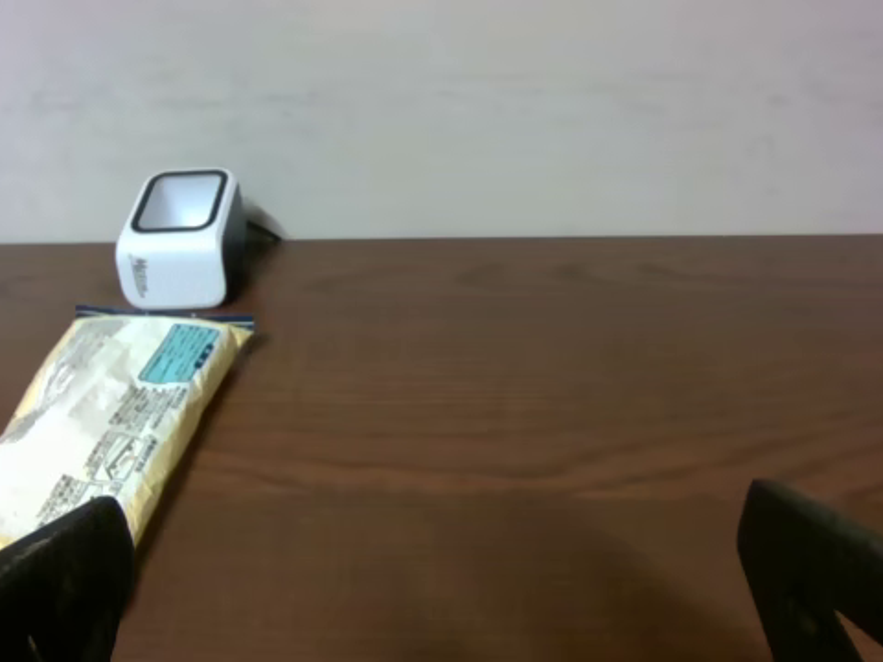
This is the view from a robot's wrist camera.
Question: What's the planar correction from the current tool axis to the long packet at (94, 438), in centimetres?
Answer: 17.9cm left / 11.7cm down

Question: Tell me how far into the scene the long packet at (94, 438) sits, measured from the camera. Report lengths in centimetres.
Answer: 32.1cm

